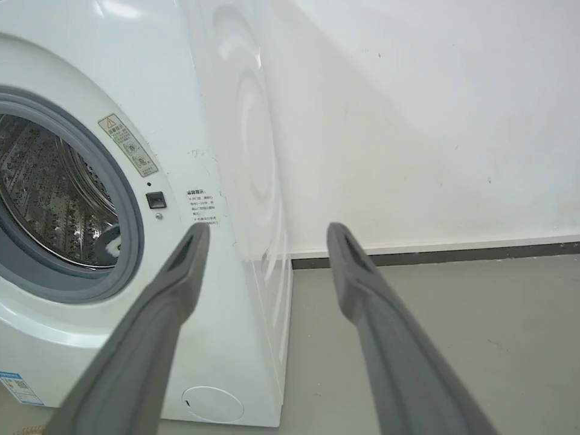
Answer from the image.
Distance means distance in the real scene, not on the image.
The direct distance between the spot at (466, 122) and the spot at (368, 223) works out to 36.2 centimeters.
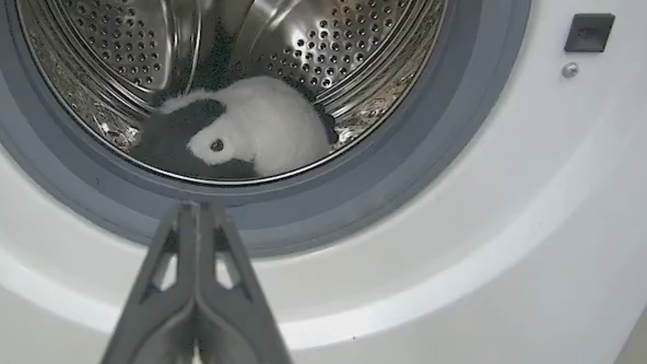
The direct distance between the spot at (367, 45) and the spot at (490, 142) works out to 38.0 centimeters.
